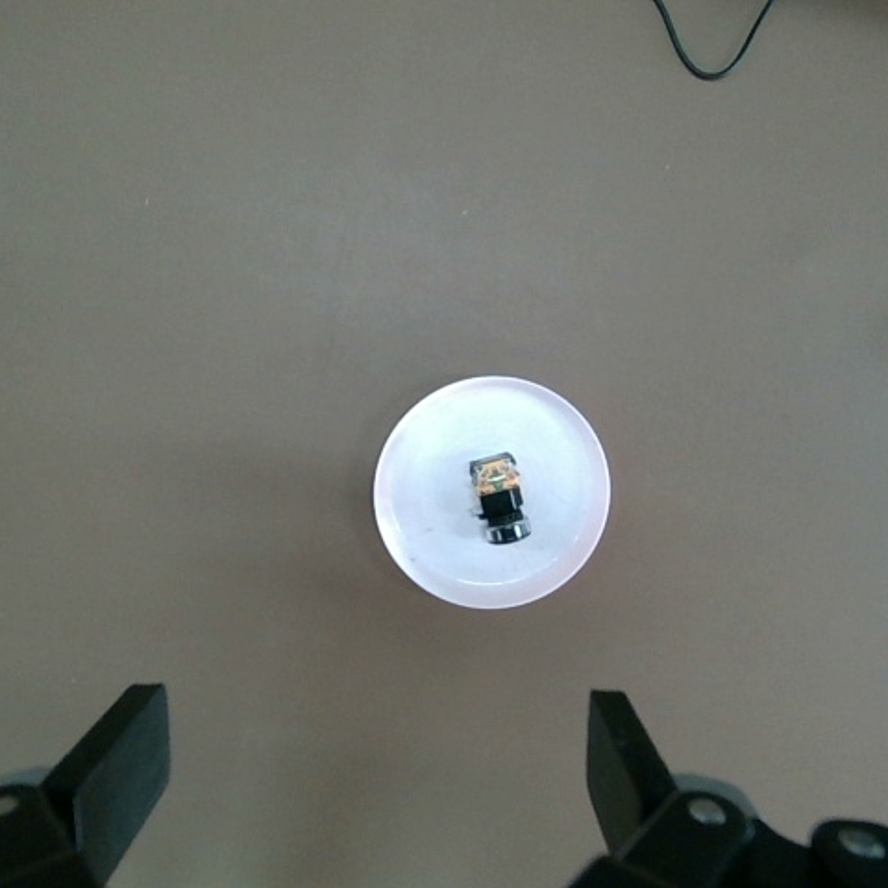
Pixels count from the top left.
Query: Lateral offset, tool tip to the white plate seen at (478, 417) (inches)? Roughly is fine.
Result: right: 2 inches
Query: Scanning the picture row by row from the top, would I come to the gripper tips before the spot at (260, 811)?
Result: yes
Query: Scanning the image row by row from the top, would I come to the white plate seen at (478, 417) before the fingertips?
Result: yes
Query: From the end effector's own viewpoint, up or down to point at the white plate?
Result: up
